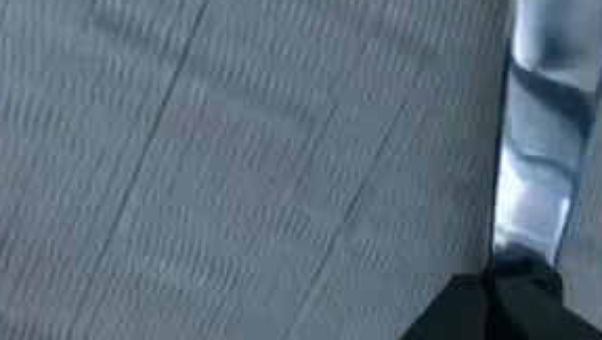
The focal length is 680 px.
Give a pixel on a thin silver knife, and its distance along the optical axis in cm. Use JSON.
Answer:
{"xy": [571, 3], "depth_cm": 9.4}

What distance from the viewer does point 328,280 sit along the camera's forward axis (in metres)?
0.11

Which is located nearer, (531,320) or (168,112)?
(531,320)

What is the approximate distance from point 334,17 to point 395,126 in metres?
0.02

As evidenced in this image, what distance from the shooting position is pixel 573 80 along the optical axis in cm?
9.8

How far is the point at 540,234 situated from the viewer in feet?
0.35

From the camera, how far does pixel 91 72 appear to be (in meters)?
0.10

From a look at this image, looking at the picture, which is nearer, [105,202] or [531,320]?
[531,320]

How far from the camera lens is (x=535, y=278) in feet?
0.34

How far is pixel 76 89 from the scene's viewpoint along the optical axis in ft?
0.33

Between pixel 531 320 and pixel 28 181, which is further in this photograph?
pixel 28 181

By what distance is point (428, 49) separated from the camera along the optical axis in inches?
3.88

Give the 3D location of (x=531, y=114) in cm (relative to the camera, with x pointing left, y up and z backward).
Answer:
(-3.5, 0.8, -9.9)

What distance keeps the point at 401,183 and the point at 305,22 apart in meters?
0.03

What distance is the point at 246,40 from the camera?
3.87 inches

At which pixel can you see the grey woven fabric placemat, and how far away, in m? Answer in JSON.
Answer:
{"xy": [120, 118], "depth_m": 0.102}

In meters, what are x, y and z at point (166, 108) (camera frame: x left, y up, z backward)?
(0.019, 0.009, -0.102)

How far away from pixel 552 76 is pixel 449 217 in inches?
1.08

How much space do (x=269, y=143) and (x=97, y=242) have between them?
30 mm
